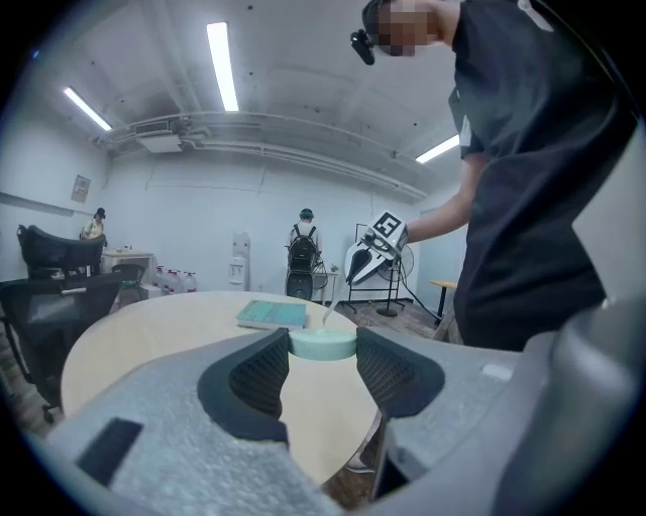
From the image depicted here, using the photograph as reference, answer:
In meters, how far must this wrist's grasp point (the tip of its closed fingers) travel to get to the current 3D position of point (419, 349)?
0.067

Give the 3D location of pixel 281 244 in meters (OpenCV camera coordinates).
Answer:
(-0.778, -0.181, 2.785)

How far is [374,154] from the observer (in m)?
3.138

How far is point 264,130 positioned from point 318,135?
3.479 feet

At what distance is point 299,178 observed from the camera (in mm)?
2906

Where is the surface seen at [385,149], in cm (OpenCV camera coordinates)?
(137.0, -231.3, 286.2)

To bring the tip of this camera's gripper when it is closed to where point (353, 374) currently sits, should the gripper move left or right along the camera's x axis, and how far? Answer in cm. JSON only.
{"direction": "right", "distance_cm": 6.9}

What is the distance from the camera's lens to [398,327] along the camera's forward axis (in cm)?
229.5

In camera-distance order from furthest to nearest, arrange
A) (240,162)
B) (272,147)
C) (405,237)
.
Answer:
1. (240,162)
2. (272,147)
3. (405,237)

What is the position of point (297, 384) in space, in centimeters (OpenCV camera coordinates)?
(-5.7, 28.9, 27.6)

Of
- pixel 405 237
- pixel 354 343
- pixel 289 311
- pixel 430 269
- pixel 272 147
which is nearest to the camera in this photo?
pixel 354 343

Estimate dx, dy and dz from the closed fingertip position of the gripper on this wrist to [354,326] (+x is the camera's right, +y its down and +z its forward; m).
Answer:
(0.124, 0.246, 0.484)

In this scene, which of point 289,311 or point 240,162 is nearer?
point 289,311

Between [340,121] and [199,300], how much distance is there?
3.527 meters

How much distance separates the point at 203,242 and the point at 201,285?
78.4 cm

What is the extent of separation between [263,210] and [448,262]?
4.103 m

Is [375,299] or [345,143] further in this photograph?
[375,299]

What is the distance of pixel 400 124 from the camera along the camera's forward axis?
7.481ft

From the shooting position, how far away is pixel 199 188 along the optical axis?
2.304 m

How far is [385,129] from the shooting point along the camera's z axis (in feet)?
8.191

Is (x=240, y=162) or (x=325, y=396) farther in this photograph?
(x=240, y=162)

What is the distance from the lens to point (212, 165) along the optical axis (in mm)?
2368

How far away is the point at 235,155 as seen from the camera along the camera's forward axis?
250.5 centimetres

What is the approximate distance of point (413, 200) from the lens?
3.883 metres

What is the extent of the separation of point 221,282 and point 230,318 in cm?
239.7

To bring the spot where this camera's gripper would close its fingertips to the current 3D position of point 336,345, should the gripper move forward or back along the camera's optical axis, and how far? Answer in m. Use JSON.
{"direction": "back", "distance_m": 0.020}

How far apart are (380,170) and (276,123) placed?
8.359 feet
